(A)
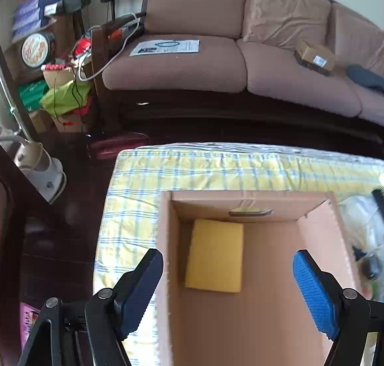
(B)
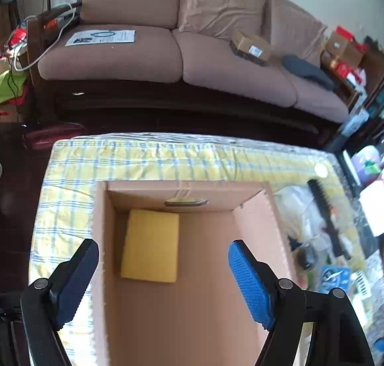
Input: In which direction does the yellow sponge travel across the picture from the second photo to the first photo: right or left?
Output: right
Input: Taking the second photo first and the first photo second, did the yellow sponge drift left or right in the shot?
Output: right
